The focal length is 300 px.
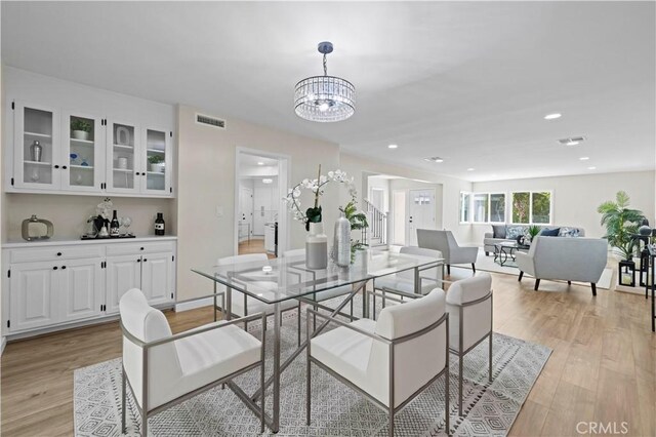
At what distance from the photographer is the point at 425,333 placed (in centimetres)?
148

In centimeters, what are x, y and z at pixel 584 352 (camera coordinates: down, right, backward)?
(118, 226, -261)

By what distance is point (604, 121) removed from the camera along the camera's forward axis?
154 inches

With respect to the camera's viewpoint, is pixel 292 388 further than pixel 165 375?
Yes

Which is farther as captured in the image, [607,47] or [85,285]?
[85,285]

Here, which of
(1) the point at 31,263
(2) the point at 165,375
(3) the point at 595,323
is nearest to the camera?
(2) the point at 165,375

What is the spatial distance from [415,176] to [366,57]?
6.69 metres

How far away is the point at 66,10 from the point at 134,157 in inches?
66.6

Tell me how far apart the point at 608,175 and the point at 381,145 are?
25.7 feet

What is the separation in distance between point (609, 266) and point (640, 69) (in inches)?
243

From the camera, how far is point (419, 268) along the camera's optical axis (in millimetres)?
2789

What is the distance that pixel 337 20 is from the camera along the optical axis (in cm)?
191

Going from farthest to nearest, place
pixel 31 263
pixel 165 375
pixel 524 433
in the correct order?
pixel 31 263
pixel 524 433
pixel 165 375

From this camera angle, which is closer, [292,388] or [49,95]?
[292,388]

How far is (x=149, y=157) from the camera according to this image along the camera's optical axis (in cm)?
350

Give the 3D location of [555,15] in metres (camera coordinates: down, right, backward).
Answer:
(-1.27, 1.42, -1.86)

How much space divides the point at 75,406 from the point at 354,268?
2.01 m

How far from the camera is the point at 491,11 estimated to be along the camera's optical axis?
71.7 inches

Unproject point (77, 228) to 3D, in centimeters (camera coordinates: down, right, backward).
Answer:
(11, -274, -324)

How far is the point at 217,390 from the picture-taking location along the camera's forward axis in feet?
6.60

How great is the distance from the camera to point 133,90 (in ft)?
10.4

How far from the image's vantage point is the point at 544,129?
4352 millimetres

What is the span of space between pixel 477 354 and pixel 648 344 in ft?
5.68
